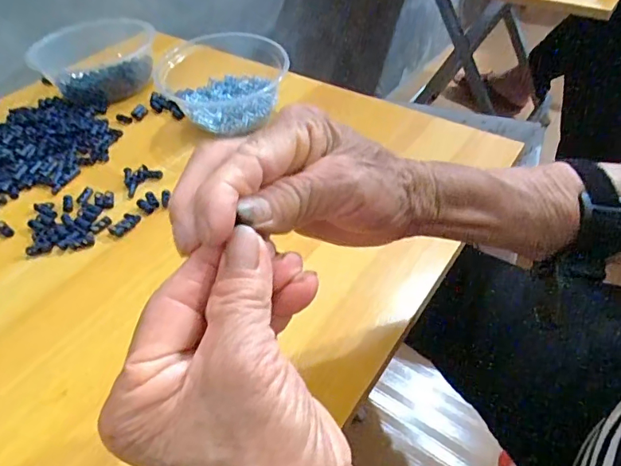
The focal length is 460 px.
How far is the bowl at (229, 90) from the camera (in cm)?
53.2
